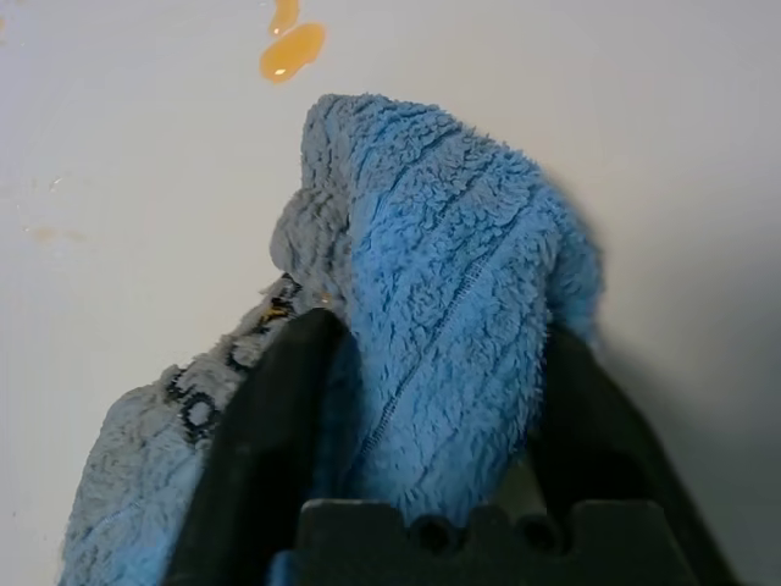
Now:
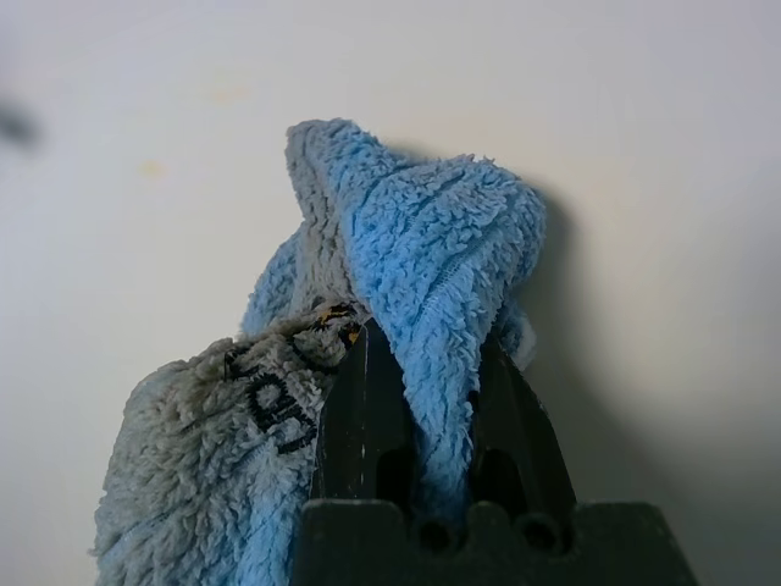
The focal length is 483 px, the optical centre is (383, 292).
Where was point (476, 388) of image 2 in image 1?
on the gripper
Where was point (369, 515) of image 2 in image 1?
on the gripper
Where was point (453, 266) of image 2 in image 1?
moved
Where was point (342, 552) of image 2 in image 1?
on the gripper
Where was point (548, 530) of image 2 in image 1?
on the gripper
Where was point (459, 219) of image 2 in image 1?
moved
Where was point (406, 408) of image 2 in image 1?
on the gripper
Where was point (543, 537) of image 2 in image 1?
on the gripper
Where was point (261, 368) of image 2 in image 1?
moved
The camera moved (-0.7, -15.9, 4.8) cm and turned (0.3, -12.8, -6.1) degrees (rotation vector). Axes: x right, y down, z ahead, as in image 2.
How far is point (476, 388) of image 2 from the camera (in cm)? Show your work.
In image 1: it moves with the camera, so can't triangulate
Estimated depth ~ 8.7 cm
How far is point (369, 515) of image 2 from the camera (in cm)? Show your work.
In image 1: it moves with the camera, so can't triangulate
Estimated depth ~ 6.3 cm
